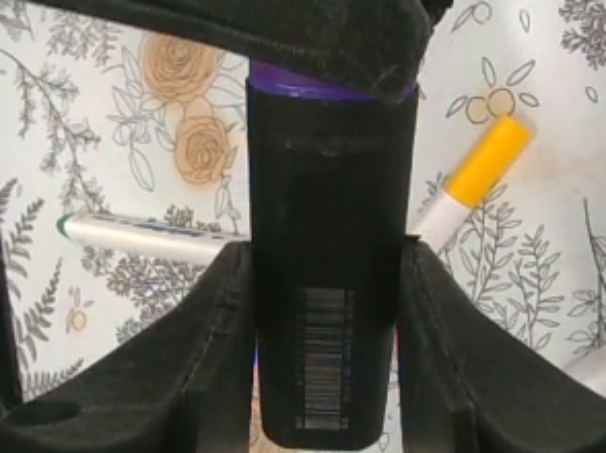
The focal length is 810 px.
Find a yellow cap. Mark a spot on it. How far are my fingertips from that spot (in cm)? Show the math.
Where the fingertips would meet: at (331, 261), depth ≈ 14.9 cm
Yellow cap: at (510, 136), depth ≈ 25.1 cm
Forward = object depth - fingertip depth = 25.1 - 14.9 = 10.2 cm
Right of the fingertips ≈ 5.4 cm
Down from the fingertips ≈ -2.5 cm
Total distance = √(forward² + right² + down²) = √(10.2² + 5.4² + (-2.5)²) = 11.8 cm
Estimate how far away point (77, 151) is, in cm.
34.4
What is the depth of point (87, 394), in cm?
8.0
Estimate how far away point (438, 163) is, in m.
0.267
